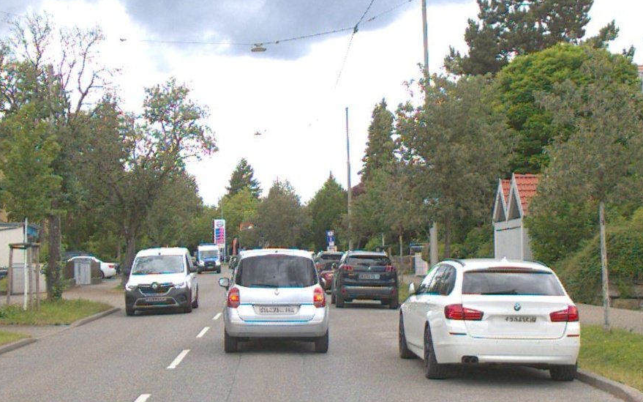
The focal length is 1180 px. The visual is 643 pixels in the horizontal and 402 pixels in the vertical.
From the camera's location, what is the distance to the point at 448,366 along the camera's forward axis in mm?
14731

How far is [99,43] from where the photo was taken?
35.2m

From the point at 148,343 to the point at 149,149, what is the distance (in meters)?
28.3

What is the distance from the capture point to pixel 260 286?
1772 centimetres

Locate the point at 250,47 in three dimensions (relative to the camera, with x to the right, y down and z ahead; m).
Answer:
(-2.56, -5.27, 42.67)

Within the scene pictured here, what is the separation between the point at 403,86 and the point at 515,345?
19.6 m

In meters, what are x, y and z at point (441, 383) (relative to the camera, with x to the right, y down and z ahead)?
(1.47, 2.13, 14.49)

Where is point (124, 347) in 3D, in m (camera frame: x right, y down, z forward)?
(-3.48, 2.47, 20.74)

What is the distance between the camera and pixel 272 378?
14694 mm

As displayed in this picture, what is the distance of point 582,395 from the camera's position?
13446mm

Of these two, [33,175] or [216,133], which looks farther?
[216,133]

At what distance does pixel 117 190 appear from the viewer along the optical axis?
166ft

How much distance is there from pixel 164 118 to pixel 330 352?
34894 mm

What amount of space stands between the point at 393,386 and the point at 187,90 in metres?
41.5

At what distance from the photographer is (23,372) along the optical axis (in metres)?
17.0

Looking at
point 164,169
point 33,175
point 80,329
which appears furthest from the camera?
point 164,169

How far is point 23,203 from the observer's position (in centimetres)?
2950

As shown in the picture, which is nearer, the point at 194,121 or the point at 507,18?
the point at 194,121

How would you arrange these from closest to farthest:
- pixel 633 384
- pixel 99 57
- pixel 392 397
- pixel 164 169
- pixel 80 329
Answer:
pixel 392 397, pixel 633 384, pixel 80 329, pixel 99 57, pixel 164 169

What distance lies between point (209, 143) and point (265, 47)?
10.9 meters

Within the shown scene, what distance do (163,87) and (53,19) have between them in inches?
743

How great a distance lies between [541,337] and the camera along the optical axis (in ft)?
46.2

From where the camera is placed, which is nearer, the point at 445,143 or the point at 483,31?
the point at 445,143
